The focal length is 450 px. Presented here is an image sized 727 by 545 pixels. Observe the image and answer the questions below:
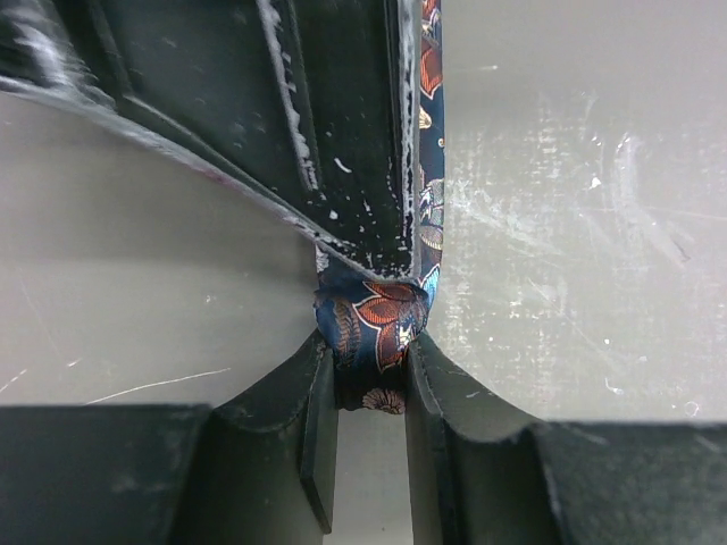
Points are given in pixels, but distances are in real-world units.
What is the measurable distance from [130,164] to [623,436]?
0.168 meters

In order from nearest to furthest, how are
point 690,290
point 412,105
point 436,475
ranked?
point 436,475, point 412,105, point 690,290

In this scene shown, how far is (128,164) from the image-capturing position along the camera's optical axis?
155 millimetres

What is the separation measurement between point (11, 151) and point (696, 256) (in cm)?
24.3

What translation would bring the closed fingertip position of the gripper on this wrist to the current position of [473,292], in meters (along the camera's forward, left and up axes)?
(0.003, -0.035, 0.013)

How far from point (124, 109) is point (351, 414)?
0.377 feet

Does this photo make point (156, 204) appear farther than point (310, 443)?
Yes

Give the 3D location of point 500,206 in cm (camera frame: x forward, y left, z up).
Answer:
(15.2, -4.5, 2.3)

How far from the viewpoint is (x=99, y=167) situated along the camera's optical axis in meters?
0.155

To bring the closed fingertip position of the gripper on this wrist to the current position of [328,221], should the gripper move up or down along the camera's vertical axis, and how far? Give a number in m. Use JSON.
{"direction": "up", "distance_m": 0.031}

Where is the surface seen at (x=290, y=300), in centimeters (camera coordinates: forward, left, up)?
(15.4, 2.7, -0.9)

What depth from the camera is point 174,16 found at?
7.7cm

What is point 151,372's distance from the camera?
0.155 metres

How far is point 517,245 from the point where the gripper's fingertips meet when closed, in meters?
0.058

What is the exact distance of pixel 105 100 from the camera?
7.6 cm

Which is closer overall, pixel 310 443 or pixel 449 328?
pixel 310 443

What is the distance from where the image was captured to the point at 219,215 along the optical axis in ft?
0.506

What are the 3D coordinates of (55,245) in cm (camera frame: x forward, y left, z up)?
(15.5, 11.1, 1.0)

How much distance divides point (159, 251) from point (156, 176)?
0.026m

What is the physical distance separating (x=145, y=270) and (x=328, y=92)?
10.4cm

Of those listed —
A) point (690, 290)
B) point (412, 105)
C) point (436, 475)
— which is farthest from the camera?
point (690, 290)

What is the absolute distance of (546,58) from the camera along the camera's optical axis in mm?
152

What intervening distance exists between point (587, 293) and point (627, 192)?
3.7cm

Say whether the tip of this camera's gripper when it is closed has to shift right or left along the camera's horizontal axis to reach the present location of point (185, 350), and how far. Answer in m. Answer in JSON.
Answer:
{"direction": "left", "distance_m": 0.065}

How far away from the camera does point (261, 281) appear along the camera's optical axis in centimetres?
15.4

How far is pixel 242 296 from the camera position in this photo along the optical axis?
0.154 m

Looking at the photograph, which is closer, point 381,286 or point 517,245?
point 381,286
